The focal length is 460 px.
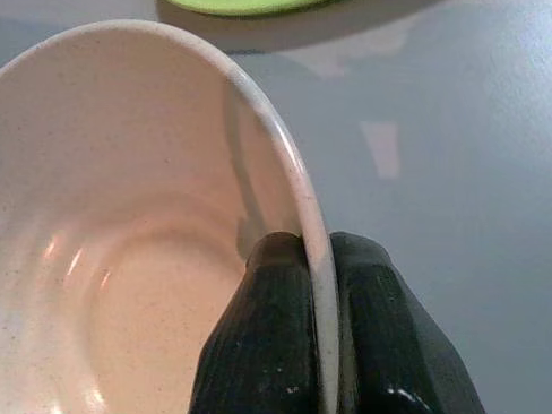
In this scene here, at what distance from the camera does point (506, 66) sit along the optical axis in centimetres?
12.7

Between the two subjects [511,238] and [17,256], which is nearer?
[511,238]

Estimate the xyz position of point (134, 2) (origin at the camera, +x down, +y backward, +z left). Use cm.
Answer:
(-10.3, -23.2, 7.2)

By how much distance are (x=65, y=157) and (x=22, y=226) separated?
3.3cm

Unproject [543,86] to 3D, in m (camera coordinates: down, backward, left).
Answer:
(-0.032, -0.121, -0.071)

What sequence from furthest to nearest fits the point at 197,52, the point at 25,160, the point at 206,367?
the point at 25,160, the point at 197,52, the point at 206,367

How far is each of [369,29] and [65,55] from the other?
0.096m

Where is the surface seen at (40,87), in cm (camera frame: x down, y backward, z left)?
(-3.7, -14.2, 7.3)

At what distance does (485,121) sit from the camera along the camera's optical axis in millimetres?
125

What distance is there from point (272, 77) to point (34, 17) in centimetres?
20.7

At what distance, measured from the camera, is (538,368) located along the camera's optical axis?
0.104m

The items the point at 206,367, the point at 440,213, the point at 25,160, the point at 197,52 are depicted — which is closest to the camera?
the point at 206,367

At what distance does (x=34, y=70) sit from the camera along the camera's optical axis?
138 mm

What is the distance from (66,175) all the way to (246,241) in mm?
73

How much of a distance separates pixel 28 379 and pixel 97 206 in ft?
0.222

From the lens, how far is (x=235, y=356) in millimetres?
62

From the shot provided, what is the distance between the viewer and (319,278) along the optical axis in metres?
0.074

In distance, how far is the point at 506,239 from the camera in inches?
4.51

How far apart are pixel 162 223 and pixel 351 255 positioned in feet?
0.316

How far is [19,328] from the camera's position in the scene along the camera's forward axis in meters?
0.169

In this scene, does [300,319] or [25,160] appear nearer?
[300,319]

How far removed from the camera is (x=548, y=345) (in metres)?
0.104
